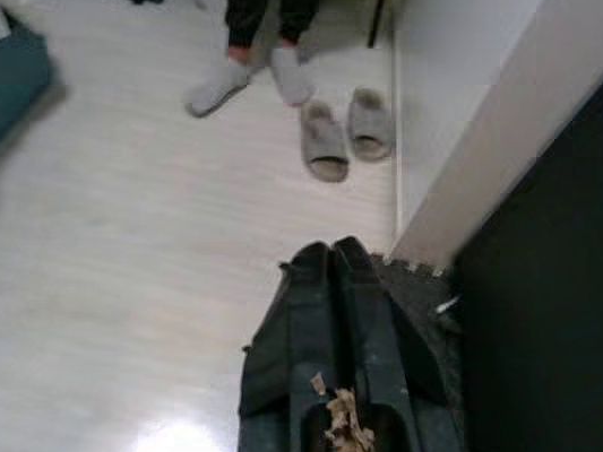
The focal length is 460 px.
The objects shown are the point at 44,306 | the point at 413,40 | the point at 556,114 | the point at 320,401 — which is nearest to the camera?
the point at 320,401

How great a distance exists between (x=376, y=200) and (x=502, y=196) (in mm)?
362

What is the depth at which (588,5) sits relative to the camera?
50.5 cm

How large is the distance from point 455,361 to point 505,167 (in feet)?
1.201

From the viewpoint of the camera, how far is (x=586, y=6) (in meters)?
0.507

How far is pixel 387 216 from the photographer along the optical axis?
1.079 m

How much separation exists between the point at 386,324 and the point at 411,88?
3.608 ft

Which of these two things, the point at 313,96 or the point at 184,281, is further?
the point at 313,96

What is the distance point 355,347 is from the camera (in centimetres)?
7.0

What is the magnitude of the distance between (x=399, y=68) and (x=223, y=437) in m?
1.026

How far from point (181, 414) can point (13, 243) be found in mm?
492

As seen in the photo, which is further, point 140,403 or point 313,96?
point 313,96

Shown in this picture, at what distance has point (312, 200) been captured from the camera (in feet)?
3.554

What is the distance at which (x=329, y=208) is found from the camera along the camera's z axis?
1.076 m

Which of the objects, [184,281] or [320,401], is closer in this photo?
[320,401]

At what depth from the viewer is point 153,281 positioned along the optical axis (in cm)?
90.6

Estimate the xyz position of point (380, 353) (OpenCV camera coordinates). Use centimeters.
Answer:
(1.2, 1.9, 7.0)

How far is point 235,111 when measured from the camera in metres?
1.233

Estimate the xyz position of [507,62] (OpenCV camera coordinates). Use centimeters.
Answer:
(26.6, -21.1, 59.3)

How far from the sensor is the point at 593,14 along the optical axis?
51.2cm

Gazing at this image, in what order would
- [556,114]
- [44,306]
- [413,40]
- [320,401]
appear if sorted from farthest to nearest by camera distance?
[413,40], [44,306], [556,114], [320,401]

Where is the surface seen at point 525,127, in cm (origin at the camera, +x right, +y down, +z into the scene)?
(32.0, -14.2, 66.2)

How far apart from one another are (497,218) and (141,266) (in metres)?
0.678
